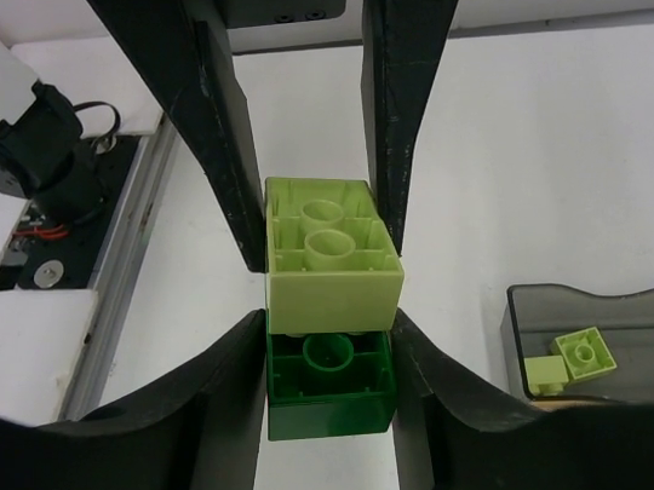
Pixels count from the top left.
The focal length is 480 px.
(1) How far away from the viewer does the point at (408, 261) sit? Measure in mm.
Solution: Roughly 423 millimeters.
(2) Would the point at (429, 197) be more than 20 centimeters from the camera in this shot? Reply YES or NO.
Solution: YES.
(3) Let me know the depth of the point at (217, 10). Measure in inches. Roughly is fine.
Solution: Roughly 5 inches.
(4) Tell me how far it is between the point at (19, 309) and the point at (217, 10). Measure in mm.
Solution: Roughly 439 millimeters.
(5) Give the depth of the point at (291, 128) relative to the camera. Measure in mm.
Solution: Roughly 536 millimeters.
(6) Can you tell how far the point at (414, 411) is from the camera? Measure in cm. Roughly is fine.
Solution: Roughly 8 centimeters.
